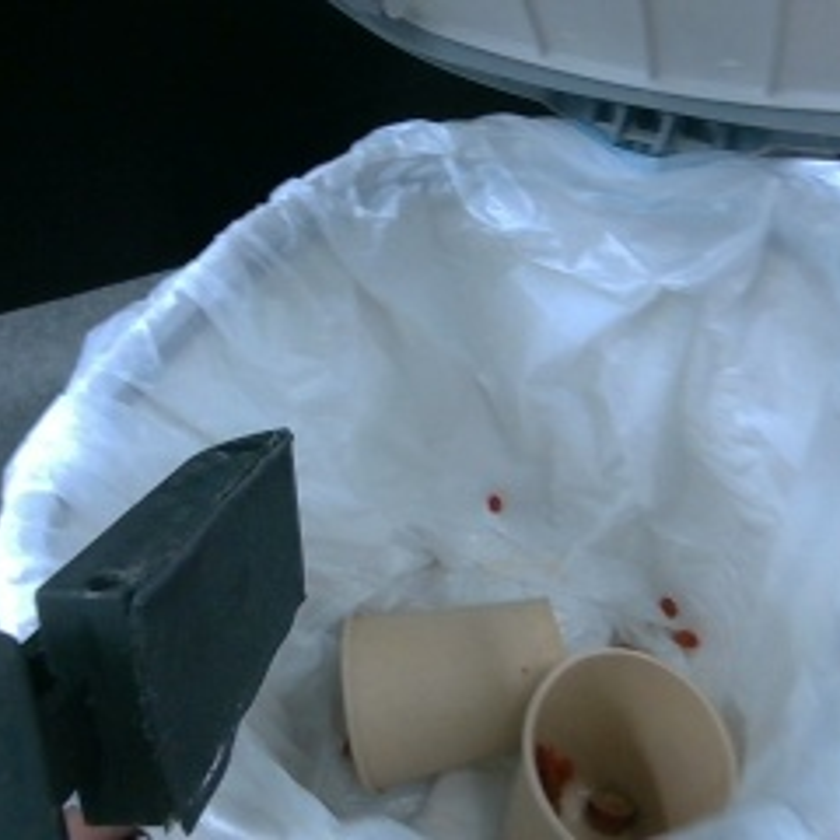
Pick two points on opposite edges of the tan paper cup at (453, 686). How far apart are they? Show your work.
Physical span: about 6.0 cm
Edge pixels: (447, 612), (461, 765)
Apparent span = sqrt((461 - 447)^2 + (765 - 612)^2) = 154 px
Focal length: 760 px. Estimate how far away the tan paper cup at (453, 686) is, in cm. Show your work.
Distance = focal length * physical span / apparent span = 760 * 6.0 / 154 = 29.6 cm
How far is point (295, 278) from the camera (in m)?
0.23
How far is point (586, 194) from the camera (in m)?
0.23
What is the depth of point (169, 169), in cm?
109.1
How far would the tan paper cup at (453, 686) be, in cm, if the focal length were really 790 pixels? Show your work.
Distance = focal length * physical span / apparent span = 790 * 6.0 / 154 = 30.8 cm
